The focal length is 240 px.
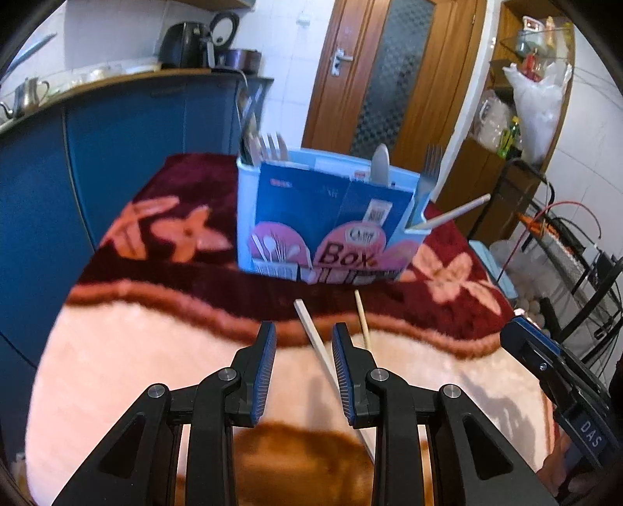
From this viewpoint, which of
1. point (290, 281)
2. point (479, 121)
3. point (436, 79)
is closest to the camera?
point (290, 281)

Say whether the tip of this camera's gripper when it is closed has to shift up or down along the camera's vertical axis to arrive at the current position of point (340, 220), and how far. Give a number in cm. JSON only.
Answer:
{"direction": "up", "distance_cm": 7.1}

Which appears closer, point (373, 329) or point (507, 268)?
point (373, 329)

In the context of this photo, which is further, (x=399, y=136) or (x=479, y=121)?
(x=399, y=136)

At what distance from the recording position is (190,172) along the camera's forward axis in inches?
14.31

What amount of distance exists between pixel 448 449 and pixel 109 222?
30.92 inches

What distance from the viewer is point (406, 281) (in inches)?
10.61

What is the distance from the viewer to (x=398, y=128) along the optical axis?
46.26 inches

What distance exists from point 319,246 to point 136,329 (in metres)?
0.171

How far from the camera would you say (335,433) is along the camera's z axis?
0.443 ft

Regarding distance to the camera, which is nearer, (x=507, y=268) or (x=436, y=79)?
(x=507, y=268)

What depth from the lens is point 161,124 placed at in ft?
1.850

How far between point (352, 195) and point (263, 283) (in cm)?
11.2

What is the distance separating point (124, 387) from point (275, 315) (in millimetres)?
139

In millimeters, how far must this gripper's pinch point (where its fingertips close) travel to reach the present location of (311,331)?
57

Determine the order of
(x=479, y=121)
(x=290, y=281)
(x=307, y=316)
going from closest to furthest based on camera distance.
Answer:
(x=307, y=316), (x=290, y=281), (x=479, y=121)

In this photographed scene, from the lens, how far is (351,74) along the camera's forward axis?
1012mm

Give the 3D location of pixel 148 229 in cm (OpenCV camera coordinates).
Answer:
(-19.1, -4.5, 24.5)

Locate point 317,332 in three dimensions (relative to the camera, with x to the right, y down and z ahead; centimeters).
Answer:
(1.0, 5.4, 19.2)

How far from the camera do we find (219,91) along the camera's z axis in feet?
2.512

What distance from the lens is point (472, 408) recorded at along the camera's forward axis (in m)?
0.053

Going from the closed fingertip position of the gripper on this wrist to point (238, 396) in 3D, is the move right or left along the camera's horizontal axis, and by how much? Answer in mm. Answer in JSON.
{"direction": "left", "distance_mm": 22}

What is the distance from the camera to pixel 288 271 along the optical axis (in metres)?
0.224

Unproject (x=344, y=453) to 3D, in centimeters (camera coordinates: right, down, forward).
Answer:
(2.5, 12.6, 12.5)

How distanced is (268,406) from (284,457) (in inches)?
1.52

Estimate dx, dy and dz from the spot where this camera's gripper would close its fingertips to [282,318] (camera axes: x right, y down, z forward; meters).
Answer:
(-0.020, 0.009, 0.065)

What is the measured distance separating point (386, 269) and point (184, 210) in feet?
0.838
